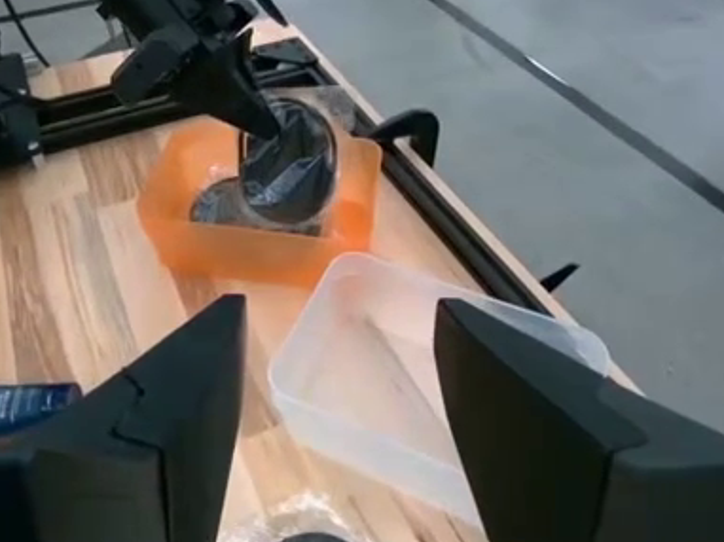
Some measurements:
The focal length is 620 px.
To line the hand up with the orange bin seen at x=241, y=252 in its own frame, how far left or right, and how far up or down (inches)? Move 1.7 inches left and 5.6 inches down.
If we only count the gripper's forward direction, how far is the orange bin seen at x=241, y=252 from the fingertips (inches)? About 13.9 inches.
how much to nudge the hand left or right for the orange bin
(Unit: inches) Probably 1.7 inches left.
